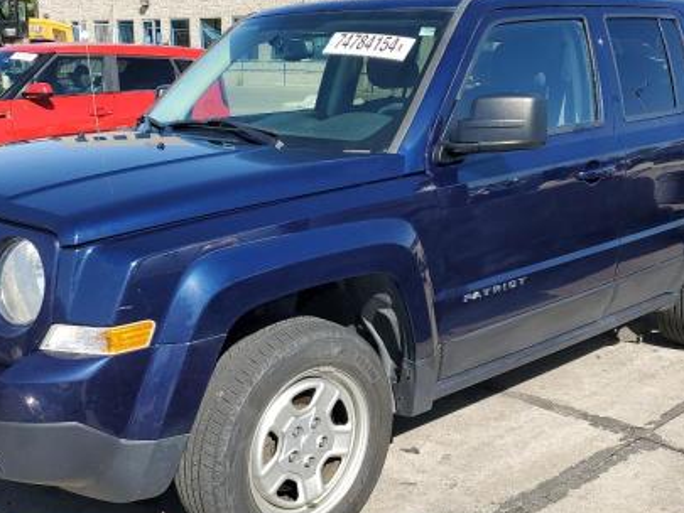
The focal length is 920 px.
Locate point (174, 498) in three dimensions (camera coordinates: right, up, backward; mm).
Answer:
(-678, -982, -3661)

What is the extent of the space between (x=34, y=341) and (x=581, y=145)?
101 inches

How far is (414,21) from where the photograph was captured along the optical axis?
3.79 metres

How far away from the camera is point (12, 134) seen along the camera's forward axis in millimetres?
9215

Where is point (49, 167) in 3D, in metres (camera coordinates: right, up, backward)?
(-1.04, 0.31, -3.23)

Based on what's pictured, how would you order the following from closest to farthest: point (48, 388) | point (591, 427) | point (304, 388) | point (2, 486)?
point (48, 388), point (304, 388), point (2, 486), point (591, 427)

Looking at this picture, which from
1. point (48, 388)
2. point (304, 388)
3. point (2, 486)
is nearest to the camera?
point (48, 388)

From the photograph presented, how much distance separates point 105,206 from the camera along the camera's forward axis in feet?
9.01

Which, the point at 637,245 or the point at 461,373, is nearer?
the point at 461,373

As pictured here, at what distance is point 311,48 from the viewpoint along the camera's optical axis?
410 cm

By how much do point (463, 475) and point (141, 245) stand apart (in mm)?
1913

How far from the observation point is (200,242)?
9.09ft

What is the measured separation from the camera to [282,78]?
14.3 feet

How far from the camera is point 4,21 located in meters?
33.1

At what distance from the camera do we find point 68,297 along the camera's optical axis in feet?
8.60

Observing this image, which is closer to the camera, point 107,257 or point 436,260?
point 107,257

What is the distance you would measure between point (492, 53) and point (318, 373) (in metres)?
1.58

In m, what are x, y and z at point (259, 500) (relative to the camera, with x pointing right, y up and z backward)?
(-0.28, -0.82, -3.06)

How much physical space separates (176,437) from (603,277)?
7.95ft

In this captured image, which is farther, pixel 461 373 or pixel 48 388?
pixel 461 373

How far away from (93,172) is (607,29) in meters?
2.61

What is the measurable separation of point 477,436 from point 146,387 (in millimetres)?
2049

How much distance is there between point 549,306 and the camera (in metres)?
4.09
